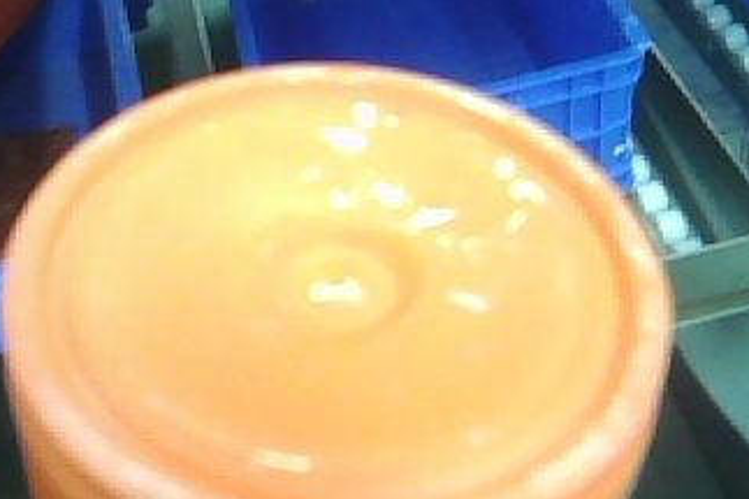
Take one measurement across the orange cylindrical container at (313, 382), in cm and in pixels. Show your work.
Real size ≈ 4.7 cm
Edge pixels: (8, 382), (664, 382)
Size in pixels = 664 − 8 = 656 px
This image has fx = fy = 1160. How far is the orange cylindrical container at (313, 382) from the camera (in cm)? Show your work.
Distance = focal length × real size ÷ size in pixels = 1160 × 4.7 ÷ 656 = 8.3 cm
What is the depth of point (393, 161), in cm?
9.6
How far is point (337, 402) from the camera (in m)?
0.080
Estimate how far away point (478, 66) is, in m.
1.333
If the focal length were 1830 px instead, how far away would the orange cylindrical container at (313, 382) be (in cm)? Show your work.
Distance = focal length × real size ÷ size in pixels = 1830 × 4.7 ÷ 656 = 13.1 cm
